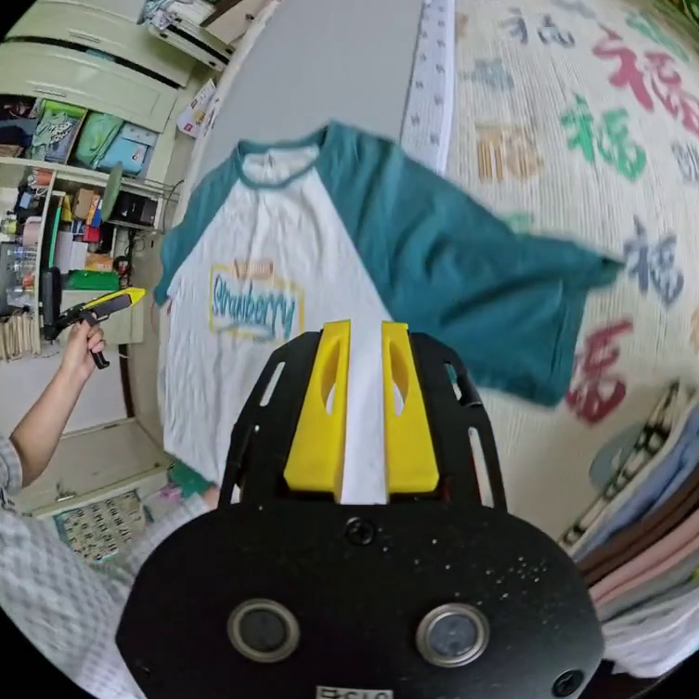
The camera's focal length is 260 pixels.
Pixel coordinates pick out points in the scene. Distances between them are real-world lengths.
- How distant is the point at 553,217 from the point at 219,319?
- The point at 553,217 lies at a distance from the point at 219,319 of about 52.2 cm.
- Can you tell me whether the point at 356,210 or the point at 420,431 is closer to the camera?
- Of the point at 356,210 and the point at 420,431, the one in front from the camera's view is the point at 420,431.
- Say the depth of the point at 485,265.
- Along the camera's viewing axis, the point at 485,265 is 24.9 cm out.
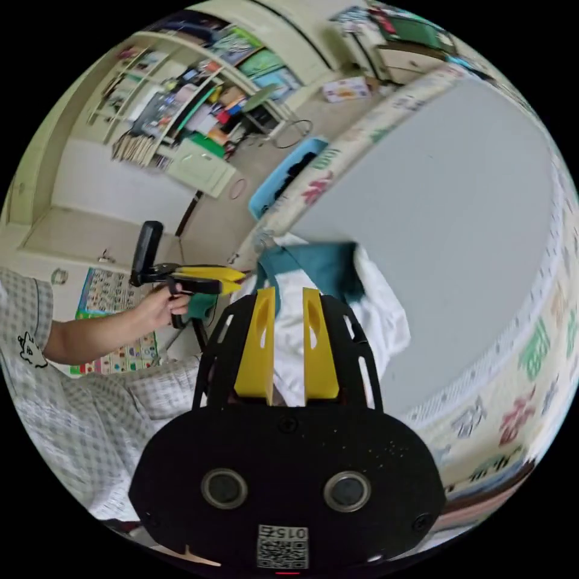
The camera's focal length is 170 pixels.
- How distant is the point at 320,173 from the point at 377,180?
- The point at 320,173 lies at a distance from the point at 377,180 of about 16.4 cm.
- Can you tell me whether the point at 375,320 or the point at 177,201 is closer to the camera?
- Of the point at 375,320 and the point at 177,201, the one in front from the camera's view is the point at 375,320.
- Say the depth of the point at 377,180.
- Along the camera's viewing axis, the point at 377,180 is 29.7 cm out.
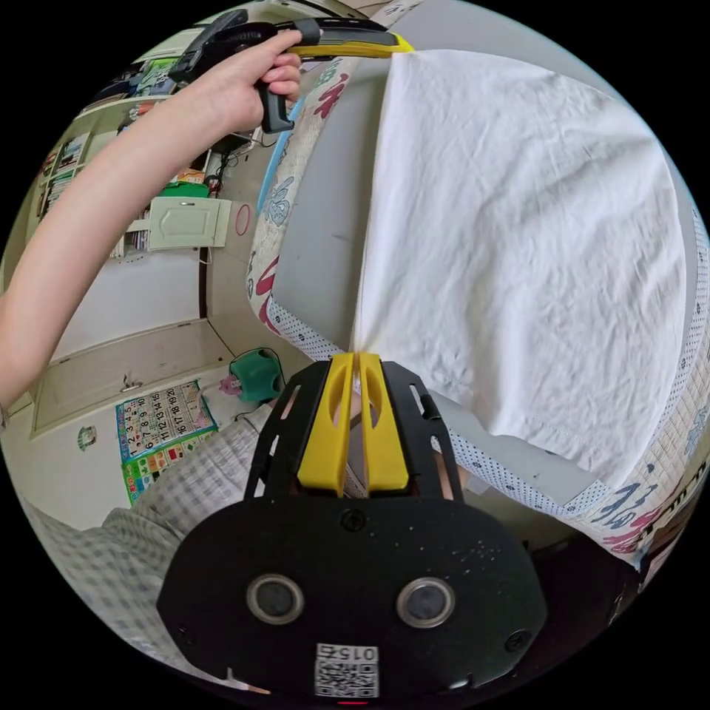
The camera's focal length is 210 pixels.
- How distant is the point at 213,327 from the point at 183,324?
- The point at 213,327 lies at a distance from the point at 183,324 of about 49.7 cm.
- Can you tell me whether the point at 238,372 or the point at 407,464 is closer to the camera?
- Of the point at 238,372 and the point at 407,464, the one in front from the camera's view is the point at 407,464.
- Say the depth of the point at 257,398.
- Along the camera's viewing axis, the point at 257,398 is 136.9 cm out.
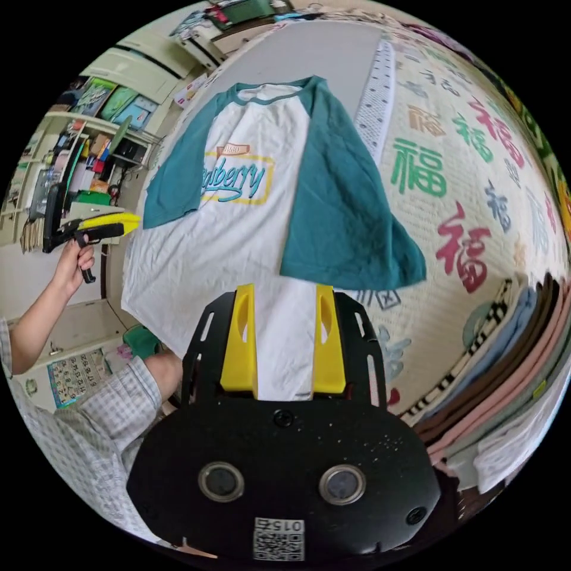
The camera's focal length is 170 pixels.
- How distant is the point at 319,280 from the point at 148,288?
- The point at 319,280 lies at a distance from the point at 148,288 of about 43.1 cm.
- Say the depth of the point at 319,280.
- Along the camera's viewing axis, the point at 319,280 is 24.4 cm out.
